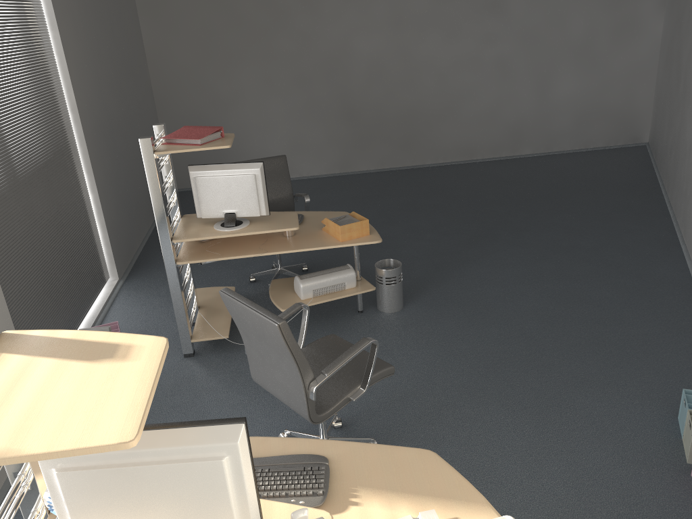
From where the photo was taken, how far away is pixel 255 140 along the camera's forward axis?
27.1ft

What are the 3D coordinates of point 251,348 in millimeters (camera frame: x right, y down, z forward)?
(-458, 432, 2913)

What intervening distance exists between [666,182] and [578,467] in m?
4.93

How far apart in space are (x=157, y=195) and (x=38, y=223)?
3.22 ft

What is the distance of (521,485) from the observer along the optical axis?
9.63ft

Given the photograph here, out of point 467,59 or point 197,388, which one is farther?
point 467,59

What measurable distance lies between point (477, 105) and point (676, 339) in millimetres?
5174

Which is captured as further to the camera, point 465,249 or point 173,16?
point 173,16

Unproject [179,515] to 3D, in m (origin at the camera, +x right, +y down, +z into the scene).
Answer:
(-0.42, 0.64, 1.50)

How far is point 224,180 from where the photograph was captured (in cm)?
400

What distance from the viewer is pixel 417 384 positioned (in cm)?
377

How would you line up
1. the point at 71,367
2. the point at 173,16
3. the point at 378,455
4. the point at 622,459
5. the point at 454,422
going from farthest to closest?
the point at 173,16 > the point at 454,422 > the point at 622,459 > the point at 378,455 > the point at 71,367

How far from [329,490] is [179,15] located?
7.06 meters

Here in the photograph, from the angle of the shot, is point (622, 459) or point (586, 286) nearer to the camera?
point (622, 459)

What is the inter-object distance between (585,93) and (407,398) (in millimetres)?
6578

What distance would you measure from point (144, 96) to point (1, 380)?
6.63 meters

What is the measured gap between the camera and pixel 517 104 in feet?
27.8

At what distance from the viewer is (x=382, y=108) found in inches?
326

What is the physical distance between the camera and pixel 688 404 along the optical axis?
3112 millimetres

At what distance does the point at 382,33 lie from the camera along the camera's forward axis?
26.0 feet

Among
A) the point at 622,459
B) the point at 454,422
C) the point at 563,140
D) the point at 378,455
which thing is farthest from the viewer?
the point at 563,140

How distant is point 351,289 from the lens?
4.45m

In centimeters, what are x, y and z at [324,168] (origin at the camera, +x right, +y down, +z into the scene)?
(-30, -129, 852)
